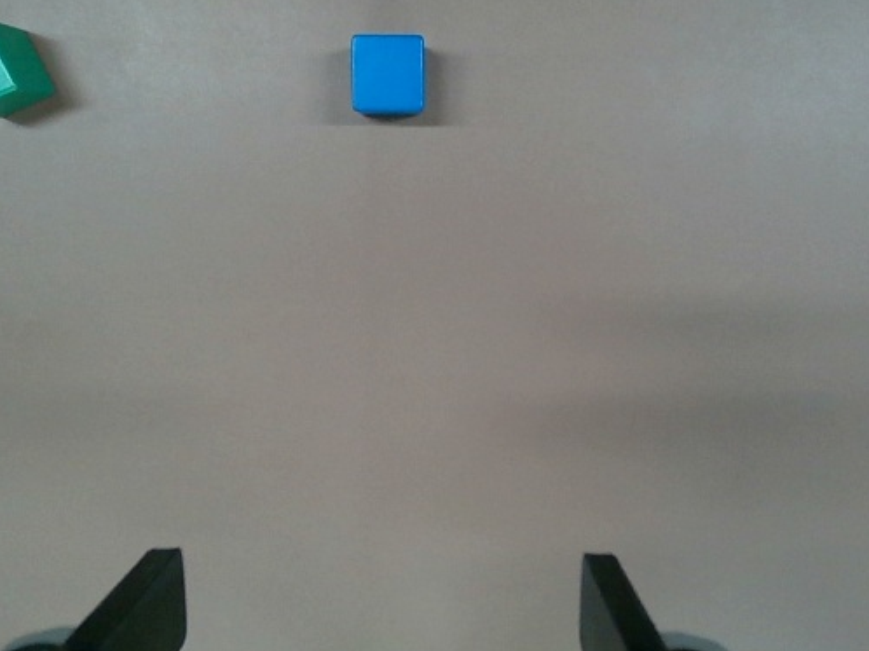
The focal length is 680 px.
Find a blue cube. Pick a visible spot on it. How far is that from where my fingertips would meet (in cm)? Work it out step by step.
Where the fingertips would meet: at (391, 569), depth ≈ 16.4 cm
Blue cube: at (386, 60), depth ≈ 45.1 cm
Forward = object depth - fingertip depth = 45.1 - 16.4 = 28.7 cm
Right of the fingertips ≈ -2.2 cm
Down from the fingertips ≈ -23.6 cm
Total distance = sqrt(forward^2 + right^2 + down^2) = sqrt(28.7^2 + (-2.2)^2 + (-23.6)^2) = 37.2 cm
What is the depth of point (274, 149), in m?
0.52
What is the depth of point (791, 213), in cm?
52.9
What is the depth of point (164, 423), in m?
0.58
